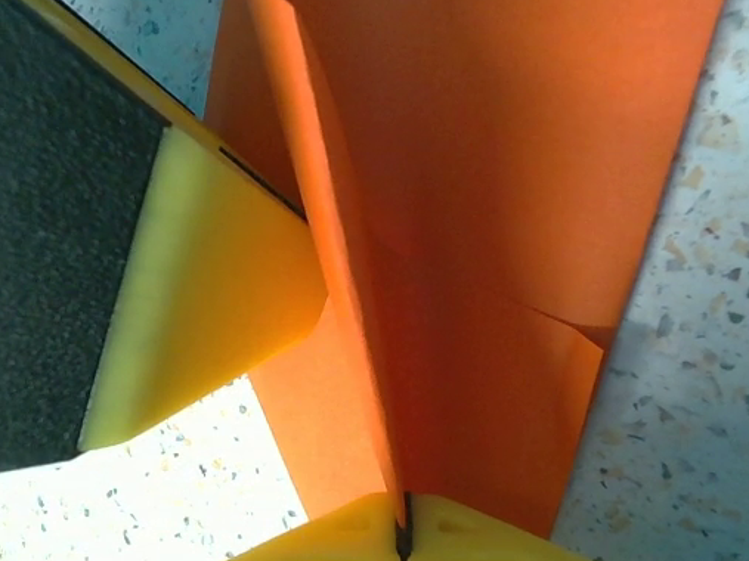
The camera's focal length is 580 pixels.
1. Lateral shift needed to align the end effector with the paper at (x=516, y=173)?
16 millimeters to the right
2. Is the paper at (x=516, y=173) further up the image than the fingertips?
yes
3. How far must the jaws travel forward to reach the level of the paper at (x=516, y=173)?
about 20 millimeters
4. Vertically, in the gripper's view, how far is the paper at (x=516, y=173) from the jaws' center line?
52 millimeters up
